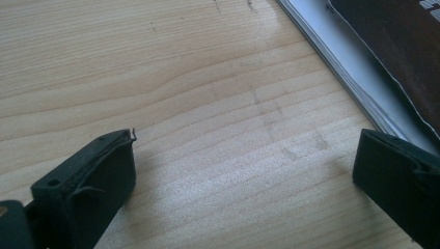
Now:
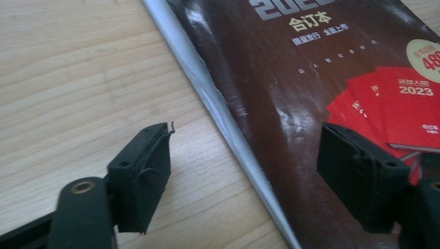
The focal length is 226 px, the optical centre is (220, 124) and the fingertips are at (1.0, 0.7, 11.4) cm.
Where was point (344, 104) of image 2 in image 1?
out of view
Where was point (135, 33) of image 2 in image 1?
[280, 45]
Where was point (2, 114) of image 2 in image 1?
[152, 136]
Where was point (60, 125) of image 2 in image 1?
[213, 153]
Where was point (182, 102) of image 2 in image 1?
[353, 133]
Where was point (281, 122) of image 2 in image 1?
out of view
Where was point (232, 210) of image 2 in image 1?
out of view
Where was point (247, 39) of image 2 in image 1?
[433, 52]
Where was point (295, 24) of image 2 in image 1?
out of view
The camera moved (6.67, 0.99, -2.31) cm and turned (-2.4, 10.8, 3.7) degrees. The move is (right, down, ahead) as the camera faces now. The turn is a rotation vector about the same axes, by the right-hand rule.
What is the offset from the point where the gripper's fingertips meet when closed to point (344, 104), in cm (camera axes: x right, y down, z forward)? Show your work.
Same point in image 1: out of view, so can't triangulate
Depth by eye ≈ 14.9 cm
Right of the camera = (x − centre x) × depth / focal length = (344 − 220) × 14.9 / 226 = 8.2 cm
Down from the camera = (y − centre y) × depth / focal length = (104 − 124) × 14.9 / 226 = -1.3 cm
From the fingertips = (right, down, depth) − fingertips = (8.2, -1.3, 14.9) − (1.0, 0.7, 11.4) = (7.2, -2.0, 3.5) cm
Would the fingertips close on that exact spot? no
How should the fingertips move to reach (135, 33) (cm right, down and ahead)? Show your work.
Same point in image 1: (280, 45)
Lens distortion: small
With the camera's turn undone = (280, 45) rotated by (2.4, -10.8, -3.7) degrees = (231, 34)
Disparity in x = 231 − 135 = 96 px
Pixels from centre = 231 − 220 = 11 px
Depth = (focal length × move right − pixels from centre × move ahead) / disparity = (226 × 6.67 − 11 × (-2.31)) / 96 = (1507.42 − (-25.41)) / 96 = 1532.83 / 96 = 16.0 cm
Right of the camera = (x − centre x) × depth / focal length = (135 − 220) × 16.0 / 226 = -6.0 cm
Down from the camera = (y − centre y) × depth / focal length = (33 − 124) × 16.0 / 226 = -6.4 cm
From the fingertips = (right, down, depth) − fingertips = (-6.0, -6.4, 16.0) − (1.0, 0.7, 11.4) = (-7.0, -7.1, 4.6) cm
Would the fingertips close on that exact spot? no
